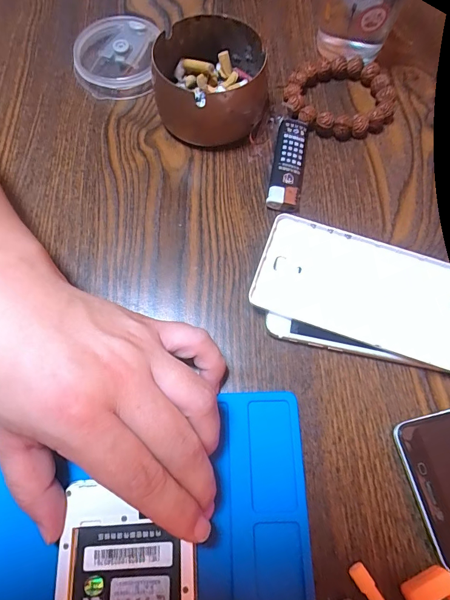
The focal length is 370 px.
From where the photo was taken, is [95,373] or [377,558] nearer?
[95,373]

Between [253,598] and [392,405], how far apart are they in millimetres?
130

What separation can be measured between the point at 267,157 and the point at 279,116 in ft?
0.121

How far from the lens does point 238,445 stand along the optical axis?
0.701 feet

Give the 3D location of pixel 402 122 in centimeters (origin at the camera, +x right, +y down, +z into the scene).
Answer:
(14.8, -14.8, 30.5)

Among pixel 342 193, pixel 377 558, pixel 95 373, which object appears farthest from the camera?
pixel 342 193

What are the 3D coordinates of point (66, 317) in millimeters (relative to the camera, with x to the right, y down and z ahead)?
(-80, 9, 185)

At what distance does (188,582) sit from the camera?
7.25 inches

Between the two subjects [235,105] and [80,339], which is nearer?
[80,339]

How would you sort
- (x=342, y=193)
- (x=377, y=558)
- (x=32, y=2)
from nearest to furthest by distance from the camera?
1. (x=377, y=558)
2. (x=342, y=193)
3. (x=32, y=2)

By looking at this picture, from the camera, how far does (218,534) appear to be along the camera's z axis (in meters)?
0.198

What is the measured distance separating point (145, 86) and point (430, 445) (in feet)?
1.100

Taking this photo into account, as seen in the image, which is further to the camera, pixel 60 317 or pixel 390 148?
pixel 390 148

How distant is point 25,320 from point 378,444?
20.5 centimetres

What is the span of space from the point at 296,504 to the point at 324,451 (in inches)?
1.29

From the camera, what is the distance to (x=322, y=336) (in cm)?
23.1

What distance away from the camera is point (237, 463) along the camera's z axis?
21.0 cm

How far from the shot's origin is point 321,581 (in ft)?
0.631

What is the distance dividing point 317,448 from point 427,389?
8.0 centimetres

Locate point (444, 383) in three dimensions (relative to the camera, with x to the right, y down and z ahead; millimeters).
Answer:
(138, 53, 230)

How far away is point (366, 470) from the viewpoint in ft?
0.695

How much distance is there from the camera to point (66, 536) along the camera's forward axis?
19.0 centimetres

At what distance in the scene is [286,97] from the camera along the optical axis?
0.983 ft
